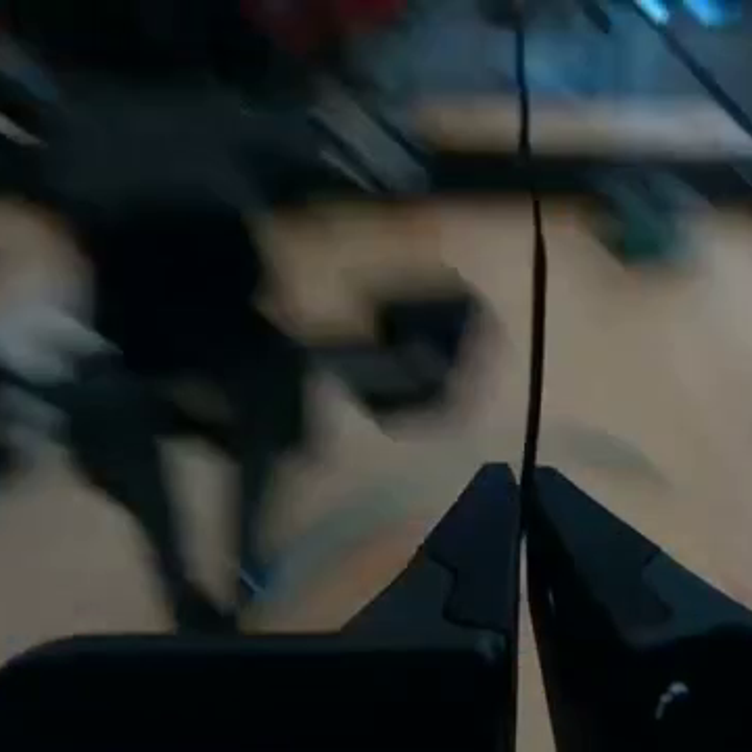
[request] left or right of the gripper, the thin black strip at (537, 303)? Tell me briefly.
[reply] Right.
